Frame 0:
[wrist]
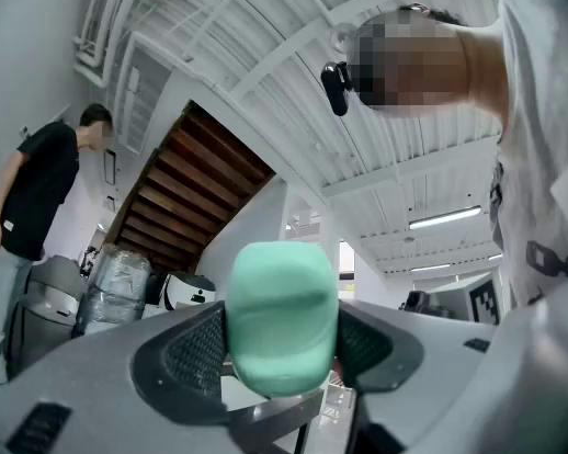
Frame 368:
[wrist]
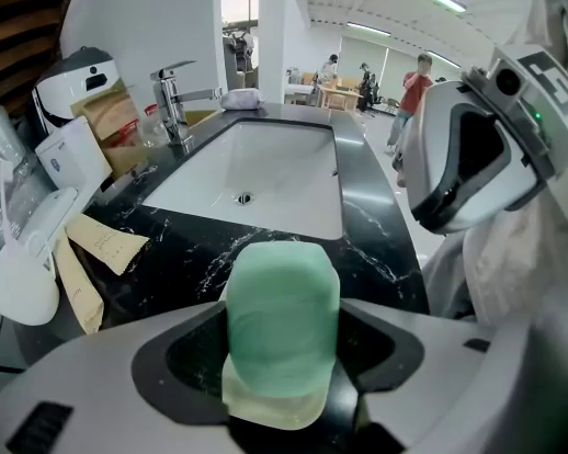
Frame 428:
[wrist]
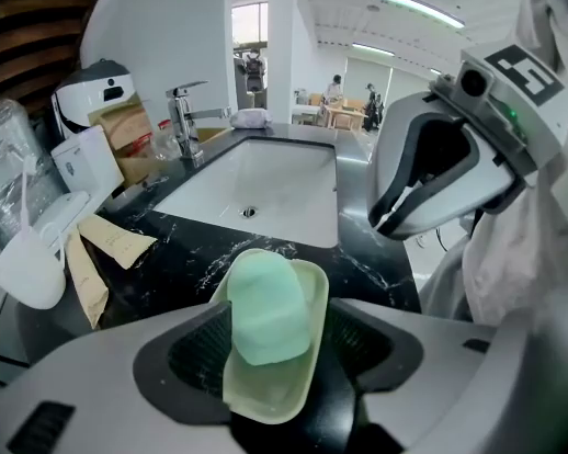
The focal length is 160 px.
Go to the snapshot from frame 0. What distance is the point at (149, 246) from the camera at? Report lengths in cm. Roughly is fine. 209
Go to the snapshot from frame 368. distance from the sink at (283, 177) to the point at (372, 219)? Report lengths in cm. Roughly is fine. 31
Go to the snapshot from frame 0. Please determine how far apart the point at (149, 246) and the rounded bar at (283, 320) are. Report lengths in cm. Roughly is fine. 287
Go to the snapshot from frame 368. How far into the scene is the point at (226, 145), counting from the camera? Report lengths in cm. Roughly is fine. 43
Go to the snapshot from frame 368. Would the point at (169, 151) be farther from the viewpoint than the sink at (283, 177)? Nope
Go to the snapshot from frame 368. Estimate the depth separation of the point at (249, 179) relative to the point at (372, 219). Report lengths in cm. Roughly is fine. 27
